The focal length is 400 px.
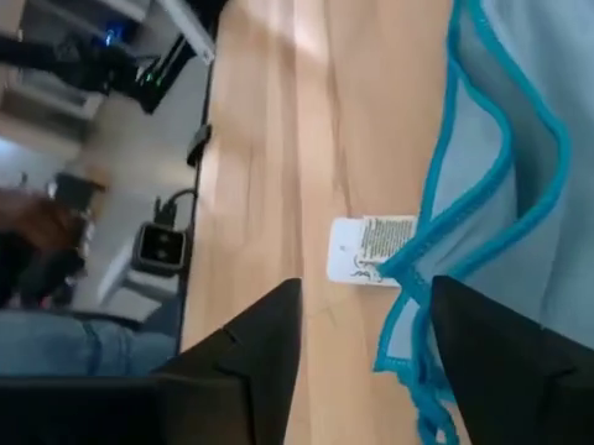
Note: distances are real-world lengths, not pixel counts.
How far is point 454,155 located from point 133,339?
701mm

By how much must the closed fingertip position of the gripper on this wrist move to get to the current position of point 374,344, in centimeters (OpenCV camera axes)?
(2.0, 4.1, 8.9)

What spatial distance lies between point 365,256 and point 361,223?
0.072 feet

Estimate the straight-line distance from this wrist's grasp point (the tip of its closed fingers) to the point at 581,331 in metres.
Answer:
0.08

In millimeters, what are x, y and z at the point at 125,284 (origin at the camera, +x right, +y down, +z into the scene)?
(-496, 183, 1206)

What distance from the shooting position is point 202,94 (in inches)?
23.25

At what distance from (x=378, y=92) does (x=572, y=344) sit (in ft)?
0.72

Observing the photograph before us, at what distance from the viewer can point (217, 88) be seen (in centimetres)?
54.0

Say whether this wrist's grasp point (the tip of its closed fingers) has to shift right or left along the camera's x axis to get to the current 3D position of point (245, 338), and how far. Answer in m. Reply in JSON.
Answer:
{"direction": "left", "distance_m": 0.028}

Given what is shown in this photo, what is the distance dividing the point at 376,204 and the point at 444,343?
5.46 inches

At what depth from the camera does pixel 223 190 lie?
1.364 ft

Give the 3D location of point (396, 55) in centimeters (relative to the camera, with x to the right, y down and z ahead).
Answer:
(6.4, -10.7, 25.2)

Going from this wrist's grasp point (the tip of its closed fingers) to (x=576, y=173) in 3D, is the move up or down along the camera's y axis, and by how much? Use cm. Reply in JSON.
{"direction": "up", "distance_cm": 3.8}

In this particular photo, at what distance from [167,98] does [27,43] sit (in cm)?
24.2

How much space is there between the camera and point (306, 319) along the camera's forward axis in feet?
0.81

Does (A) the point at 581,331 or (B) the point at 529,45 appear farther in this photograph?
(B) the point at 529,45

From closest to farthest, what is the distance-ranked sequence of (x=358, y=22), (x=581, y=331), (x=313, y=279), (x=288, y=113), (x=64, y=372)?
(x=581, y=331), (x=313, y=279), (x=358, y=22), (x=288, y=113), (x=64, y=372)

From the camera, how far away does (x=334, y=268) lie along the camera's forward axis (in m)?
0.23

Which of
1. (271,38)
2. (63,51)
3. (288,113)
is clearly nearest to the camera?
(288,113)

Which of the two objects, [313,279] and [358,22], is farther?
[358,22]

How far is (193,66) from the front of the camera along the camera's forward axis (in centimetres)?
68.7

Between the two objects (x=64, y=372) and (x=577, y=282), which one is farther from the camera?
(x=64, y=372)

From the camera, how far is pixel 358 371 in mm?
200

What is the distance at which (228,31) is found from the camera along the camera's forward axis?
0.58m

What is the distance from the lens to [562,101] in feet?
0.49

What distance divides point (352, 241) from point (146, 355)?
0.62 metres

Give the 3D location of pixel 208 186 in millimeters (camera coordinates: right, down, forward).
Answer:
(-97, -40, 454)
